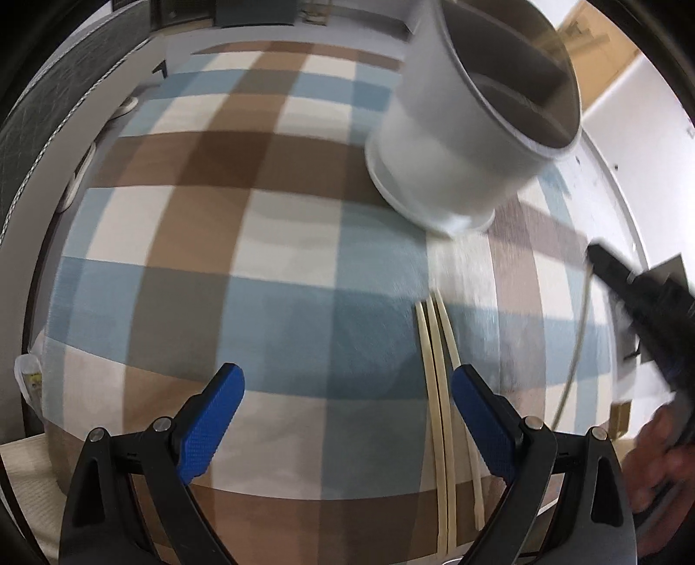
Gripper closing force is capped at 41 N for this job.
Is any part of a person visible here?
Yes, a hand

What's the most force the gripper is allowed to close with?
41 N

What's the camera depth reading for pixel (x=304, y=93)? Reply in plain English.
I'd estimate 209mm.

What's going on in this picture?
A black gripper with blue pads is held over a checked cloth where a pale round container stands near some thin sticks, while a hand holds a dark tool at the right.

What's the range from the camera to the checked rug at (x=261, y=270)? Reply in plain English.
Depth: 153mm.

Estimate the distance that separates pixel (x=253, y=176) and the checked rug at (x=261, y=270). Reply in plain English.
My estimate is 73mm.

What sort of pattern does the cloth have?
Checks of crossing wide stripes

